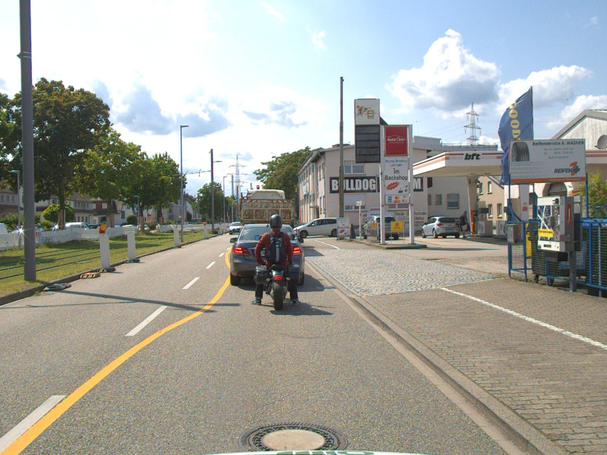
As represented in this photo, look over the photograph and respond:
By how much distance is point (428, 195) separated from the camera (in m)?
67.3

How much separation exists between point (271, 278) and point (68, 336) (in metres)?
3.66

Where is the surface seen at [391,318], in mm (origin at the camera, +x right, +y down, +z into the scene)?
(1379, 1351, 9604)

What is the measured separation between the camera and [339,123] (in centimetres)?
4338

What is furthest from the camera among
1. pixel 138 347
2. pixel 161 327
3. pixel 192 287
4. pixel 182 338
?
pixel 192 287

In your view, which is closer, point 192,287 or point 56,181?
point 192,287

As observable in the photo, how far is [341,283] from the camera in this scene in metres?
15.5

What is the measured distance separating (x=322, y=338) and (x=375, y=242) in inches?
1071

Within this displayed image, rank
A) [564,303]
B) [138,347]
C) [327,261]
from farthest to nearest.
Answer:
[327,261] → [564,303] → [138,347]

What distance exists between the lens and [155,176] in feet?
259

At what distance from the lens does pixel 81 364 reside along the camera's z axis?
667cm

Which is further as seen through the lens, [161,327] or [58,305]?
[58,305]

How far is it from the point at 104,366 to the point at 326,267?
550 inches

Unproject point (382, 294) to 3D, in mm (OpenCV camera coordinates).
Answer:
(1622, 1307, 12521)

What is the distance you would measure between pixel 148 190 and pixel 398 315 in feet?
235

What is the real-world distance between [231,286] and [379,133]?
1923 cm

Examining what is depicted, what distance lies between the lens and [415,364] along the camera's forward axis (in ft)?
22.4

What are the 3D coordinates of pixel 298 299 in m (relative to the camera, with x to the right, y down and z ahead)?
(-0.09, 1.29, 11.55)

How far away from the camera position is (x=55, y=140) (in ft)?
142

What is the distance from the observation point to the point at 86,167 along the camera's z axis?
59251 mm

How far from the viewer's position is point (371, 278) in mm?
16234

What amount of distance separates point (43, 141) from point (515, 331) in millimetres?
42439

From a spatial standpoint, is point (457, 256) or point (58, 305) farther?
point (457, 256)
